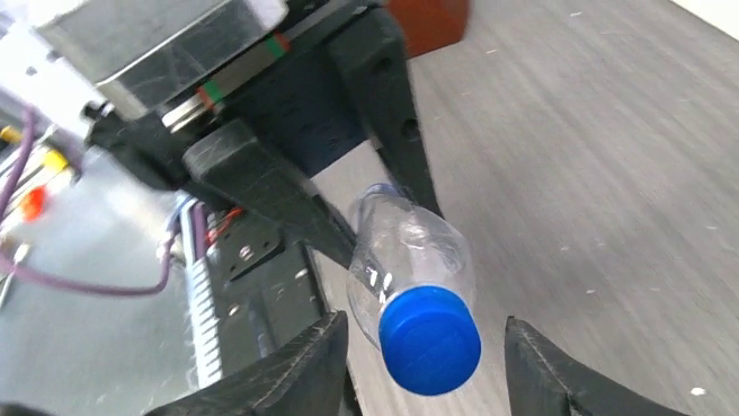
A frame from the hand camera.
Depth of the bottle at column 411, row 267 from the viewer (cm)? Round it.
Its depth is about 17 centimetres.
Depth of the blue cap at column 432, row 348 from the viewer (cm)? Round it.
Its depth is about 14 centimetres.
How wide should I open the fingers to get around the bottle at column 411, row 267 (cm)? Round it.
Best guess: 5 centimetres.
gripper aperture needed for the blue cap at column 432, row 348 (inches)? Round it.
It's about 1 inch across.
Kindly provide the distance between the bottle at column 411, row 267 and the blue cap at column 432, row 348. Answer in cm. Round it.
Straight line: 4 centimetres.
